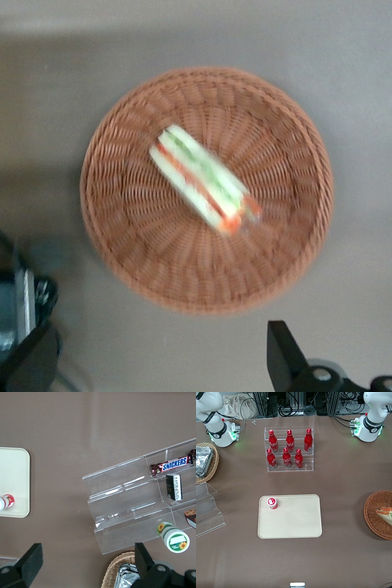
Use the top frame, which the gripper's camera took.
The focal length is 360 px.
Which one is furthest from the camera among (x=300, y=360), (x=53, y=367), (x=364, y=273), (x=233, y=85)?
(x=364, y=273)

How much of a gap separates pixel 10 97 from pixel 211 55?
0.26 m

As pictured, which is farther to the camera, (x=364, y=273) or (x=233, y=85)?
(x=364, y=273)

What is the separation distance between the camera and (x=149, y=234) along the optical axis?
1.579 feet

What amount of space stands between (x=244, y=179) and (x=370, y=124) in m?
0.17

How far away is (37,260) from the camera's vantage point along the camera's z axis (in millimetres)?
515

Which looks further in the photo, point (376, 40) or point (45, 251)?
point (45, 251)

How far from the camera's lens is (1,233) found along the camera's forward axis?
20.00 inches

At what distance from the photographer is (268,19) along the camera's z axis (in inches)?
16.79

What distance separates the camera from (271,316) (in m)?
0.51

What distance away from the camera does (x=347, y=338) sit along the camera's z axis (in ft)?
1.66

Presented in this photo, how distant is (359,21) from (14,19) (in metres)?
0.41

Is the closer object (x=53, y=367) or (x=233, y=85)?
(x=53, y=367)

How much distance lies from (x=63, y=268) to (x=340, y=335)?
0.41 meters

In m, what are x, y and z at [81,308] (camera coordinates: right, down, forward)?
(-0.164, 0.162, 0.527)

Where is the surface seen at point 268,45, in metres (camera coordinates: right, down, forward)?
(0.087, -0.180, 0.432)

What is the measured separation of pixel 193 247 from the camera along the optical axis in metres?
0.48

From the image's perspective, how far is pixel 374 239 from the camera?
1.554 ft

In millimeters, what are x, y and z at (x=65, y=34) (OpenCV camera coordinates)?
(-157, -195, 447)

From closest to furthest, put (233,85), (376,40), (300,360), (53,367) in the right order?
(300,360) < (53,367) < (233,85) < (376,40)

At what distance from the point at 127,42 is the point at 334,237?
0.36 metres

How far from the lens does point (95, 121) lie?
0.47m

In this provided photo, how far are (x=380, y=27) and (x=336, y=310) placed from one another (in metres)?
0.37
